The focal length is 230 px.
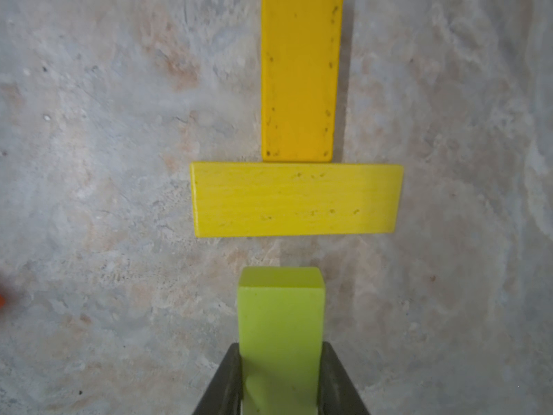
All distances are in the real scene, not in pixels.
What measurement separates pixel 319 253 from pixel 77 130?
123 mm

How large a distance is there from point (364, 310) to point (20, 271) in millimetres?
178

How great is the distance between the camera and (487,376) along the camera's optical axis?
167 mm

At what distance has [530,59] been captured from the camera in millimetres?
123

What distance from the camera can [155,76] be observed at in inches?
3.92

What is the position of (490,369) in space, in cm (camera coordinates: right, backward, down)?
(16.1, -16.6, 11.3)

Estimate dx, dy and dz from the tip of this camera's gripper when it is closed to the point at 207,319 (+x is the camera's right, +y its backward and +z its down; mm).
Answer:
(-39, -33, 2)

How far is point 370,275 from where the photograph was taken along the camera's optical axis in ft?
0.440

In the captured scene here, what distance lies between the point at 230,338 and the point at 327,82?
0.130 metres

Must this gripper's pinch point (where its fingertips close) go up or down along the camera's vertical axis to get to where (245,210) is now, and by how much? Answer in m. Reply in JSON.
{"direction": "up", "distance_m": 0.054}

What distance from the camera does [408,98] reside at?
117 mm

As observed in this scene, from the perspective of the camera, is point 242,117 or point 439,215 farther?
point 439,215

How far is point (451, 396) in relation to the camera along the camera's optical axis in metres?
0.166

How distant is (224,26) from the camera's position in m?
0.100

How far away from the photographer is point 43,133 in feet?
0.322

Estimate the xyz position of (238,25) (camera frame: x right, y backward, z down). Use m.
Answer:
(-0.016, -0.100, -0.070)

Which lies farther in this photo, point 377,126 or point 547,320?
point 547,320

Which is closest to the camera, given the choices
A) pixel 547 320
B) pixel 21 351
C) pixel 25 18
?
pixel 25 18

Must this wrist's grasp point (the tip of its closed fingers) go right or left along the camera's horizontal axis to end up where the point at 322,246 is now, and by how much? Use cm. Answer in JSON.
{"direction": "right", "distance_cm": 2.4}

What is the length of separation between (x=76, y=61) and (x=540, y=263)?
276 mm

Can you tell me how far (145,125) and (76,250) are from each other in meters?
0.064

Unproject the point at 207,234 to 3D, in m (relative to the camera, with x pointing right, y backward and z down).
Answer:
(-0.030, -0.100, 0.011)

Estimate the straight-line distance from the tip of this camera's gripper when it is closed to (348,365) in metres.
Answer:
0.081

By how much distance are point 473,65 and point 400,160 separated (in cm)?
5.5

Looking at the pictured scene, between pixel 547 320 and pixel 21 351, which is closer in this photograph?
pixel 21 351

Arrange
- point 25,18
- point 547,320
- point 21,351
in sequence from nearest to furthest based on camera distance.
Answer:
point 25,18 → point 21,351 → point 547,320

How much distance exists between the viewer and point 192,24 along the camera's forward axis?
0.098 meters
